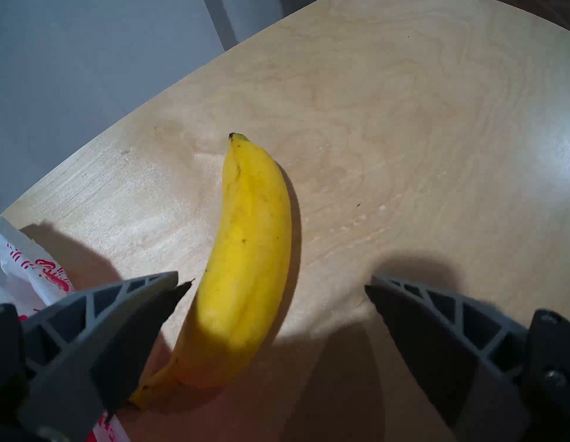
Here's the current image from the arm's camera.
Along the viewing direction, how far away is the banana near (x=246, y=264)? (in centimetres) Roughly 11.4 cm.
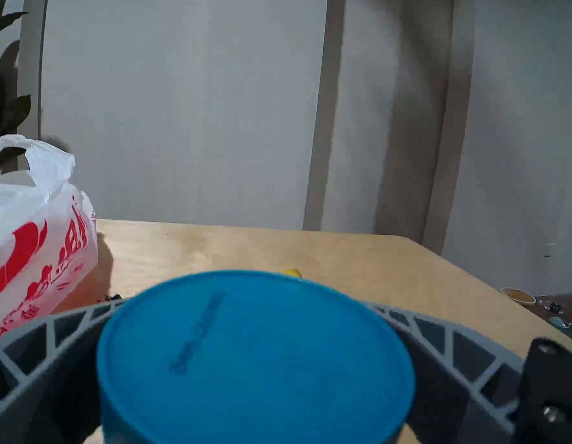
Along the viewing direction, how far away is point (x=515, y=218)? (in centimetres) Roughly 179.2 cm.
